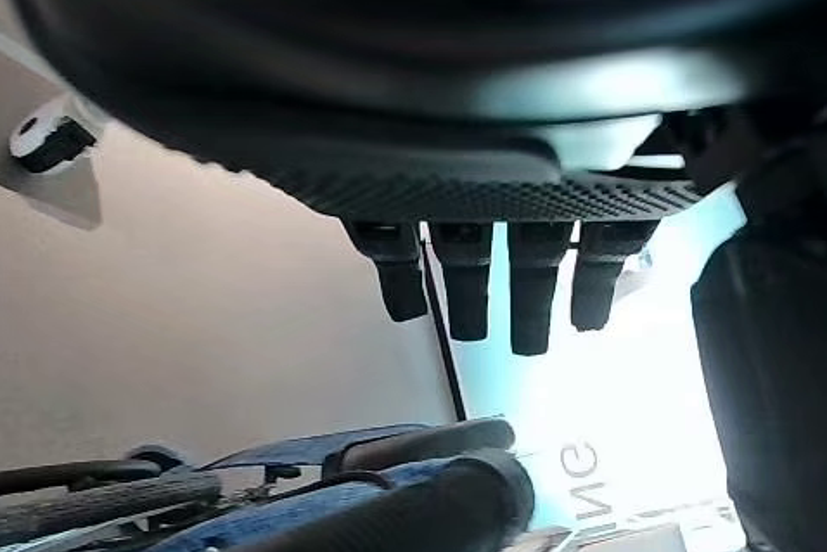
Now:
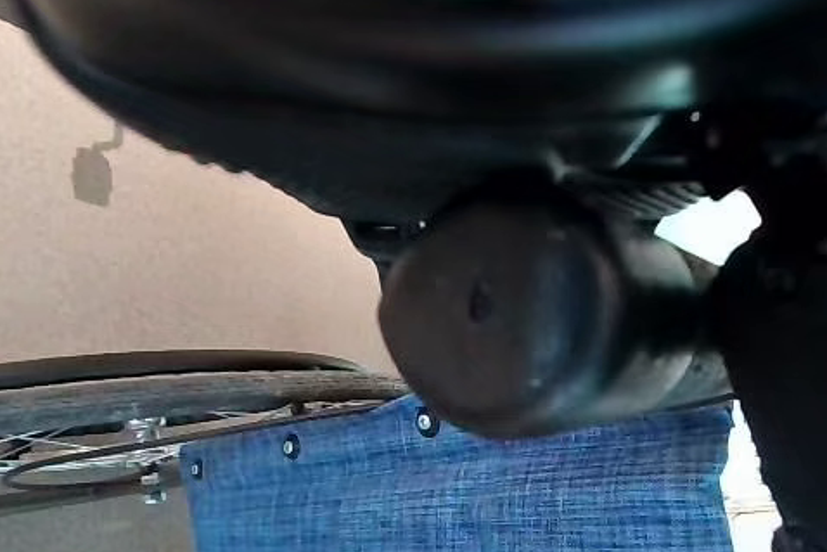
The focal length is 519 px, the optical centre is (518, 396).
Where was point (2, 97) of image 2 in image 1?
out of view
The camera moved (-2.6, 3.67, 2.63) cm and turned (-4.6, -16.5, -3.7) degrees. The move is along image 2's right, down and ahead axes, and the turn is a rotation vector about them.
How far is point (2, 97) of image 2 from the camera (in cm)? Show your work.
Same point in image 1: out of view, so can't triangulate
Estimated depth: about 59.6 cm
